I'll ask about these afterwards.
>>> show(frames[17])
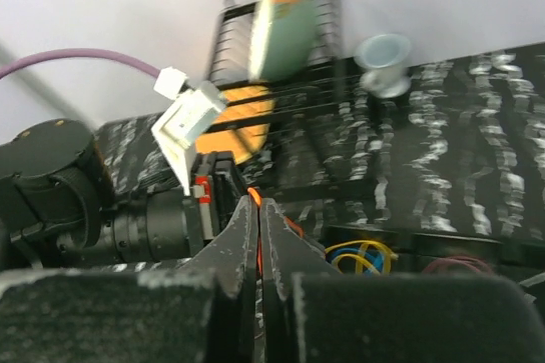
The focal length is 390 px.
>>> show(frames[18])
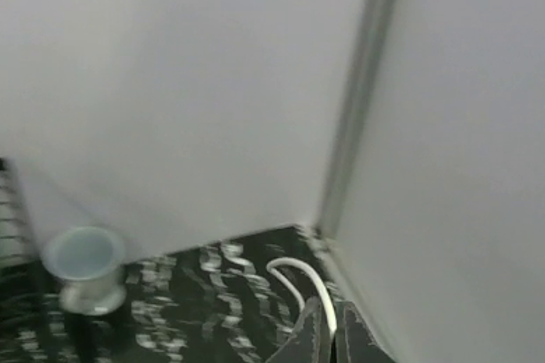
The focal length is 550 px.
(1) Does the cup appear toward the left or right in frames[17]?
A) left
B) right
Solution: B)
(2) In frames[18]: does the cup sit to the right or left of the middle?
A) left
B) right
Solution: A)
